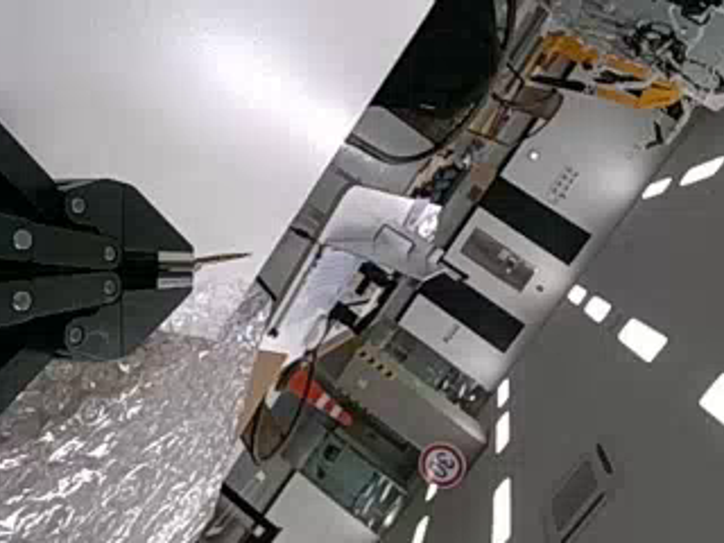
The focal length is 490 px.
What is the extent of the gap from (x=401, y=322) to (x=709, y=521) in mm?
8599

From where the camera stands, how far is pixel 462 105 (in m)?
1.123

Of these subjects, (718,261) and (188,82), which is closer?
(188,82)

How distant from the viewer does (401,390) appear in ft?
27.097

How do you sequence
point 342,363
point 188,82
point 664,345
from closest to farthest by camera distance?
point 188,82, point 664,345, point 342,363

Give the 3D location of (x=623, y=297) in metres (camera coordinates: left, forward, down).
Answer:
(-3.484, 6.320, 0.348)

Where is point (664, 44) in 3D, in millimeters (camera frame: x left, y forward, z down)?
(-2039, 3161, -1540)

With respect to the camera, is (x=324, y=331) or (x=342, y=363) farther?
(x=342, y=363)

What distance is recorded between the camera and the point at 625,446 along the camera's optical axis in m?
3.744

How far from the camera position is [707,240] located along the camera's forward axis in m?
4.883

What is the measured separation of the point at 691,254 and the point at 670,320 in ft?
3.461

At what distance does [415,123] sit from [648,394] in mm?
3734

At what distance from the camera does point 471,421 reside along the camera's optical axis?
828.1 centimetres

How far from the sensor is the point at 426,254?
4.740ft

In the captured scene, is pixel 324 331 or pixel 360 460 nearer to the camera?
pixel 324 331

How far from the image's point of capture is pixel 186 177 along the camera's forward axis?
39.2 cm

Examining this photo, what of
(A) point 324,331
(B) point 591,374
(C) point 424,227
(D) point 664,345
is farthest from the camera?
(B) point 591,374

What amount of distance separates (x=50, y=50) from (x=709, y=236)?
6.038 m

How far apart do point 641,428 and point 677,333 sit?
1053 mm

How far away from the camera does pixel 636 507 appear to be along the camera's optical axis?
3.087 m

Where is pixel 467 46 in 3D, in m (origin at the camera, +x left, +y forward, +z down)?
(-0.238, 1.088, -0.509)

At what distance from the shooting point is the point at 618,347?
5.276 metres

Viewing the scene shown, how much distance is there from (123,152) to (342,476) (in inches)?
511.19
